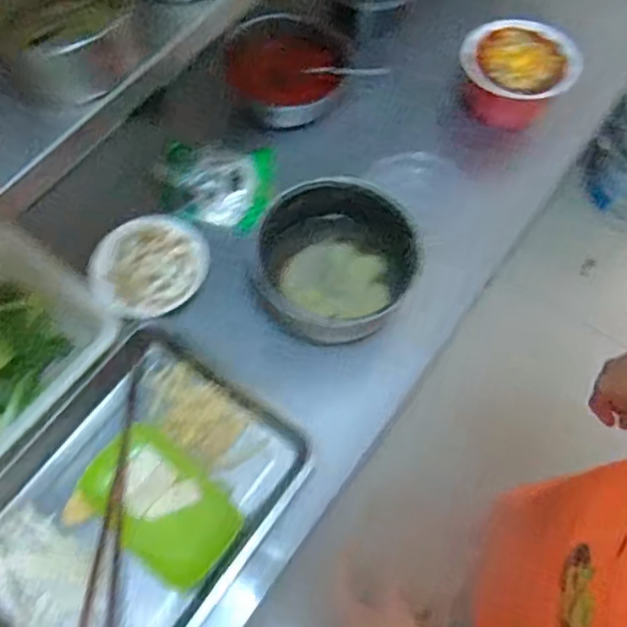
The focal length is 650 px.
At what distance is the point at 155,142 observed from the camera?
90.3 centimetres

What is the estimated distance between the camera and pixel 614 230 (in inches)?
70.39

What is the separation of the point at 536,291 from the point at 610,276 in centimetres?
19.5

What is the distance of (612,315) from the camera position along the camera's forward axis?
1.824m

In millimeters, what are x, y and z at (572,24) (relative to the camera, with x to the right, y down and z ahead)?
(487, -546, 1237)

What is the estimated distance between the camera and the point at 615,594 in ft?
1.753

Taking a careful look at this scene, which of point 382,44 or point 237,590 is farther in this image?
point 382,44

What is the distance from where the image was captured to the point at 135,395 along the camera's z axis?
801 millimetres

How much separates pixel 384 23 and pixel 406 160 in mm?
241

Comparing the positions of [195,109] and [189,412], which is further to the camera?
[195,109]

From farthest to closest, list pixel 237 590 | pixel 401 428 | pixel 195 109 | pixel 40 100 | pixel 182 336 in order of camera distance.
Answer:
pixel 401 428, pixel 195 109, pixel 182 336, pixel 237 590, pixel 40 100

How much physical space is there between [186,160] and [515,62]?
0.502 m

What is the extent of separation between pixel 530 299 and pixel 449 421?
1.716 feet

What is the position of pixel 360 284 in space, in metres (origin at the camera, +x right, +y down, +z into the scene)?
(0.061, -0.040, 0.867)

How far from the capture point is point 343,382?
0.877 m

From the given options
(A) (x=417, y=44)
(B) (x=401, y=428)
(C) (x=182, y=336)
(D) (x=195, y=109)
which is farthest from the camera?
(B) (x=401, y=428)

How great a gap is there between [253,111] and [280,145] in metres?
0.065

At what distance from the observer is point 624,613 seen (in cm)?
51.5

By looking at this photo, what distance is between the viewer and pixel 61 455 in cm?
77.2

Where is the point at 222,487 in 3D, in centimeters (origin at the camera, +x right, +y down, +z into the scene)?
(-10.8, 20.4, 75.8)

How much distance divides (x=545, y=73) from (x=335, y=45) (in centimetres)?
31.9

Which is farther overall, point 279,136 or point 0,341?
point 279,136

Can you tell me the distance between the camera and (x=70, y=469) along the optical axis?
76.2 cm
